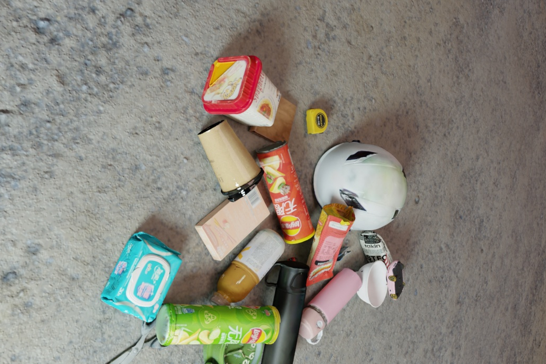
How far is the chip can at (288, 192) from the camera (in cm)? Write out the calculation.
Edges: (269, 145), (303, 242)
Actual size across the line of sight ≈ 22.0 cm
Size in the image = √((303 − 269)² + (242 − 145)²) = 103 px
Focal length ≈ 480 px
Depth = focal length × actual size ÷ size in the image = 480 × 22.0 ÷ 103 = 102.5 cm
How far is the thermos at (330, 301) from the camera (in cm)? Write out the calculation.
Edges: (354, 270), (302, 337)
Actual size across the line of sight ≈ 19.9 cm
Size in the image = √((354 − 302)² + (337 − 270)²) = 85 px
Depth = focal length × actual size ÷ size in the image = 480 × 19.9 ÷ 85 = 112.4 cm
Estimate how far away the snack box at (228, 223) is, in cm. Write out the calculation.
Edges: (204, 245), (263, 196)
Actual size across the line of sight ≈ 15.2 cm
Size in the image = √((263 − 204)² + (245 − 196)²) = 77 px
Depth = focal length × actual size ÷ size in the image = 480 × 15.2 ÷ 77 = 94.8 cm
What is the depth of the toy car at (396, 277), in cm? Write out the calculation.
Edges: (394, 260), (396, 299)
Actual size across the line of sight ≈ 10.0 cm
Size in the image = √((396 − 394)² + (299 − 260)²) = 39 px
Depth = focal length × actual size ÷ size in the image = 480 × 10.0 ÷ 39 = 123.1 cm
